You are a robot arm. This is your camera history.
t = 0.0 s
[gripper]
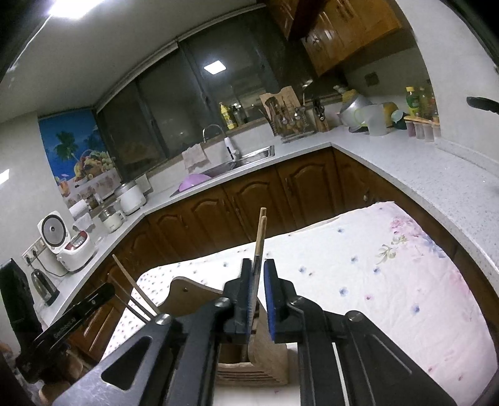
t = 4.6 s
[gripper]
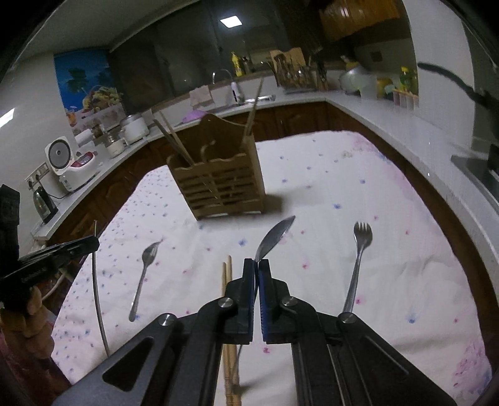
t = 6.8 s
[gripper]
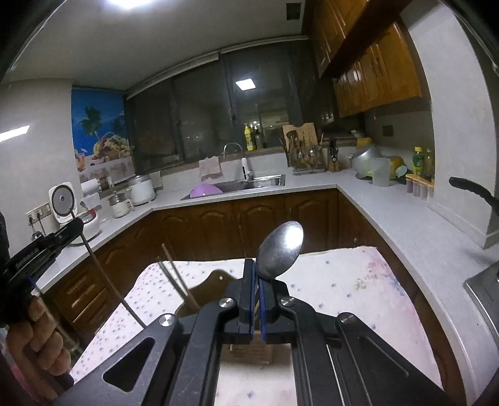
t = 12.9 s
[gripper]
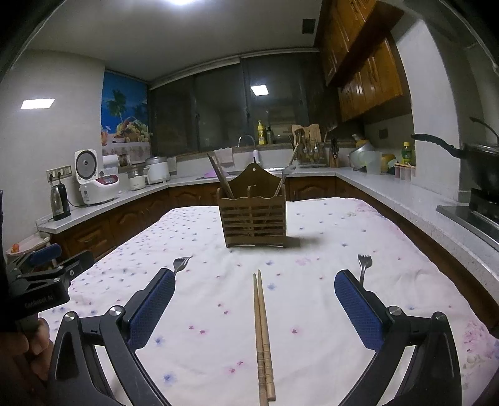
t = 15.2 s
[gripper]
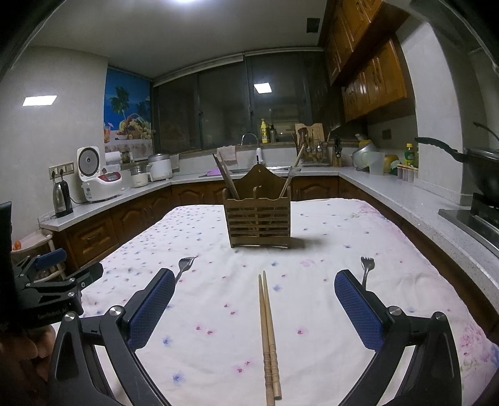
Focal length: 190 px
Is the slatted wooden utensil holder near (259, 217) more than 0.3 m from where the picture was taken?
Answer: Yes
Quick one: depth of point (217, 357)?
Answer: 0.18 m
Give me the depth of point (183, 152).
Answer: 2.21 m
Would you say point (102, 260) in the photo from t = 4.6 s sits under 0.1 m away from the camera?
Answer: No
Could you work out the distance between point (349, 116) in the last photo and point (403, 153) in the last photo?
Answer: 0.71 m
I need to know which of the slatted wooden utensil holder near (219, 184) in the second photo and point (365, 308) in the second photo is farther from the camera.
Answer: The slatted wooden utensil holder near (219, 184) in the second photo
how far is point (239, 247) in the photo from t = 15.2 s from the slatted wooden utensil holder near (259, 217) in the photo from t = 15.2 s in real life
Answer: 0.09 m
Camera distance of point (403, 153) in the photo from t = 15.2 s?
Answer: 1.07 m
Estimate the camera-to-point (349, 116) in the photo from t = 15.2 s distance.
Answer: 1.53 m
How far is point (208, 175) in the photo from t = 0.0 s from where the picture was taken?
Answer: 1.49 m
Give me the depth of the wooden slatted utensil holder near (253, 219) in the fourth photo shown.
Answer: 0.42 m
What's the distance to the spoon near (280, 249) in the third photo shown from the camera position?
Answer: 0.10 m
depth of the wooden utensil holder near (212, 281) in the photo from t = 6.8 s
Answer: 0.29 m
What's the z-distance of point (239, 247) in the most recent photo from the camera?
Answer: 0.45 m
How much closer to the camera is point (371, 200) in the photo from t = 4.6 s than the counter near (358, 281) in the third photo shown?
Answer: 0.12 m
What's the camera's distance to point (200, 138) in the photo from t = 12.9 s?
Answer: 2.15 m
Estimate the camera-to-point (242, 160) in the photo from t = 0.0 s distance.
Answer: 1.43 m
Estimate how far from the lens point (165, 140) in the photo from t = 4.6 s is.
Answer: 1.35 m
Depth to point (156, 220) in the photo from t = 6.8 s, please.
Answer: 1.48 m
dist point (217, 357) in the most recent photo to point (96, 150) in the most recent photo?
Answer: 1.70 m
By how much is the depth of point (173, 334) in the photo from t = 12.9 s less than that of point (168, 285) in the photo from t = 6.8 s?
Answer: 0.34 m
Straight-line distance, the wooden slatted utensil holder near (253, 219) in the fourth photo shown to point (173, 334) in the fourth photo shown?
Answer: 0.28 m
